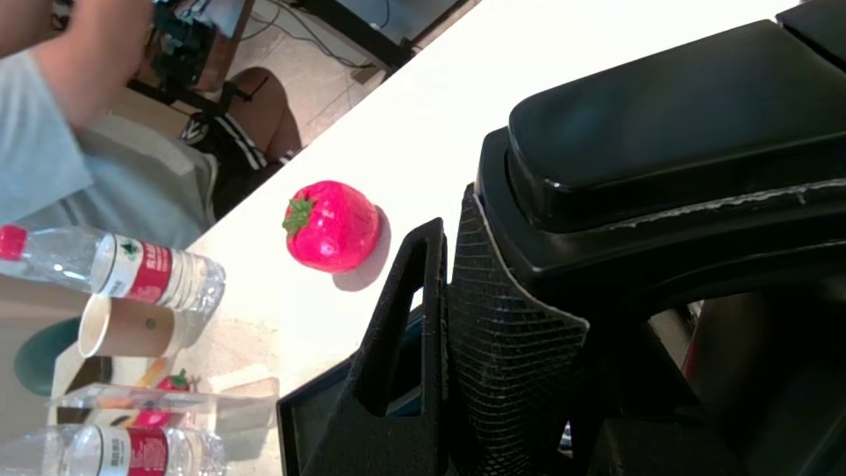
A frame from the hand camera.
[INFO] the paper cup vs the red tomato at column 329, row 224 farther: The paper cup
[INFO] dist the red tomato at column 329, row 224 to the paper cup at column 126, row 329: 342 millimetres
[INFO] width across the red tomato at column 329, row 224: 79 millimetres
